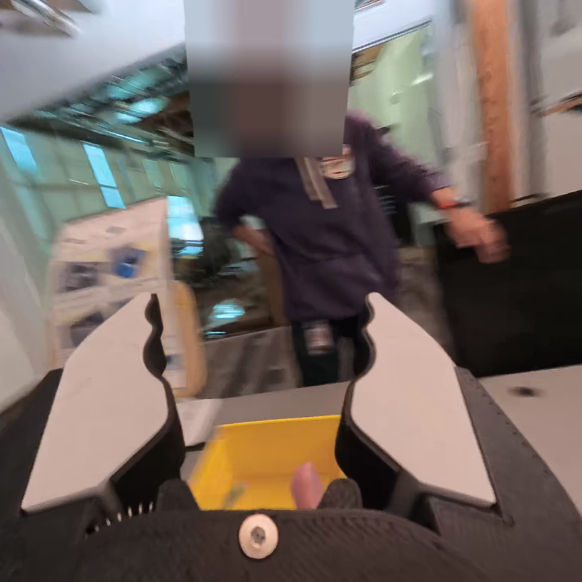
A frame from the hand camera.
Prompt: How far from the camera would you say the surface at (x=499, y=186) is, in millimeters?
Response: 2623 millimeters.

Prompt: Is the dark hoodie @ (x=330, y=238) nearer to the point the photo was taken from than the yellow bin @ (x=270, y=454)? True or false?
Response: false

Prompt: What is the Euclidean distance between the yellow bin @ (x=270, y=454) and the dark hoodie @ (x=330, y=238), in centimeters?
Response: About 56.5 centimeters apart.

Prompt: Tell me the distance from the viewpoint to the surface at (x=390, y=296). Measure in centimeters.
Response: It's roughly 95.6 centimeters from the lens.

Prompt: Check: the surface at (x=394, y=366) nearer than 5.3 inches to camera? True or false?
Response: true

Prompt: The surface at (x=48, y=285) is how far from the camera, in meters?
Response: It's 3.308 meters away.

